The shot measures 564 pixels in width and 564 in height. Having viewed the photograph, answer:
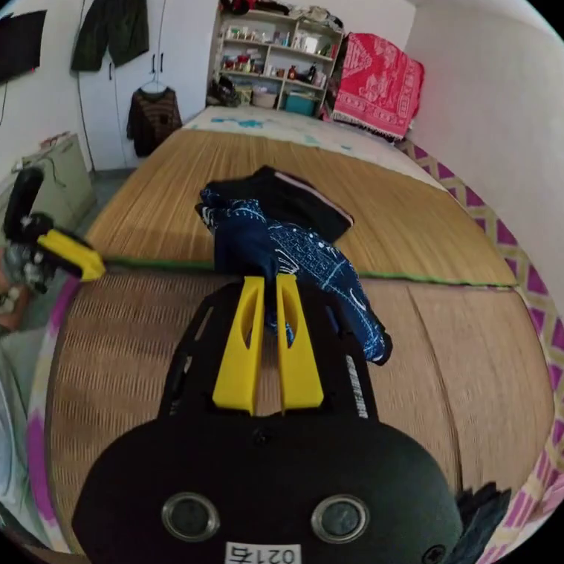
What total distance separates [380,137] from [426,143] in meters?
0.533

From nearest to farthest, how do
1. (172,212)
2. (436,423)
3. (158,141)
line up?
1. (436,423)
2. (172,212)
3. (158,141)

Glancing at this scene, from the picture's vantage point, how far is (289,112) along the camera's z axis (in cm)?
187.6

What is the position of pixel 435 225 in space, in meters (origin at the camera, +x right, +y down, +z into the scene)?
(0.776, -0.276, 0.873)

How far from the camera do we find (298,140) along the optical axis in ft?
3.820

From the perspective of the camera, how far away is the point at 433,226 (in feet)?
2.822

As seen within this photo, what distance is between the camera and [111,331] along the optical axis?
30.7cm

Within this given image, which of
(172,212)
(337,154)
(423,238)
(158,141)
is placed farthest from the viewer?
(158,141)

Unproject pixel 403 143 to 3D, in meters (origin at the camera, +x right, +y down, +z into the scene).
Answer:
(1.461, -1.609, 1.921)

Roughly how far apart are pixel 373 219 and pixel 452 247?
46.9 cm

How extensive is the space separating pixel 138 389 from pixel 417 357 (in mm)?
572

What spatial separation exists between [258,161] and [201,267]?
63.3 centimetres

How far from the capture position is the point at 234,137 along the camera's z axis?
991 millimetres

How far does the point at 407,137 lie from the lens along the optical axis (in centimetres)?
186.5

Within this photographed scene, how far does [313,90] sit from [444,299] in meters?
2.485

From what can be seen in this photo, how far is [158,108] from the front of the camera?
1.336m

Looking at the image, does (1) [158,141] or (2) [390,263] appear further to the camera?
(1) [158,141]

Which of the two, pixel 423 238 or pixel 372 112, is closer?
pixel 423 238

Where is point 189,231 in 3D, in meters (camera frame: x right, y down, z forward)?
(-0.235, -0.127, 0.491)

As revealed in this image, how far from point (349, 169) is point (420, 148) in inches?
61.12

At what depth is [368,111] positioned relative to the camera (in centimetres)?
169.7

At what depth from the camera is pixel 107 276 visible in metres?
0.368
